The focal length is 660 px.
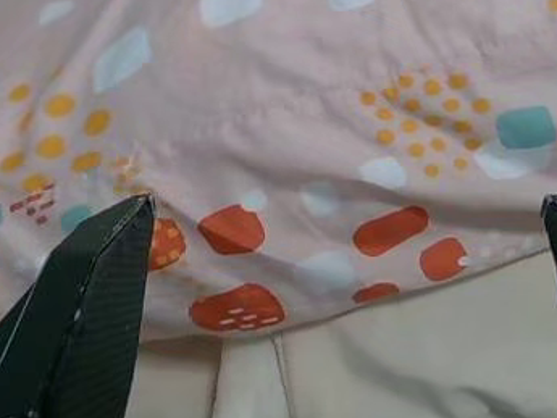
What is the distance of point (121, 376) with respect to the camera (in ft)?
0.315

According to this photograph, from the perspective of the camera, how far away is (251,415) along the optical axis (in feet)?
1.262

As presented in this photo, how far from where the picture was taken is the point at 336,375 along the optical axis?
36.8cm

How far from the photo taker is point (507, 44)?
0.289m

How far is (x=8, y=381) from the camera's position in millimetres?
74

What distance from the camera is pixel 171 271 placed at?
324mm

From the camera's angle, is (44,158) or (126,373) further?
(44,158)

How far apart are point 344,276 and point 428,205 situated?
54 mm

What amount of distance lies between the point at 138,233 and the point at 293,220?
0.210m

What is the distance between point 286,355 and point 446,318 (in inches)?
3.50

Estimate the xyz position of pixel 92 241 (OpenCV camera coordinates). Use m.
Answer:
(-0.026, 0.004, 0.094)

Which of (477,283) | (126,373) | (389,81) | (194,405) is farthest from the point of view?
(194,405)

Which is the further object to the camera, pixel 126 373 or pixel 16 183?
pixel 16 183

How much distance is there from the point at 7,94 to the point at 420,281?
0.808ft

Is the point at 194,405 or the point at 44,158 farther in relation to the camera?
the point at 194,405

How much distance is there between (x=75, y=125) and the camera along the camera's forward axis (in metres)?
0.335

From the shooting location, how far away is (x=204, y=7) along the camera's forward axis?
33.1 cm

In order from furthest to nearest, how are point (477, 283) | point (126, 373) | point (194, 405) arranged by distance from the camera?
point (194, 405) → point (477, 283) → point (126, 373)

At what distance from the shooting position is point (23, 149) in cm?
34.0

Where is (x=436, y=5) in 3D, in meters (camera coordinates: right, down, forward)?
(0.075, -0.096, 0.299)

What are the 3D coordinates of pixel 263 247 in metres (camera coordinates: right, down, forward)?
(-0.007, 0.018, 0.316)

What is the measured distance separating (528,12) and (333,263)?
5.86 inches

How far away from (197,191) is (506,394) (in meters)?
0.196
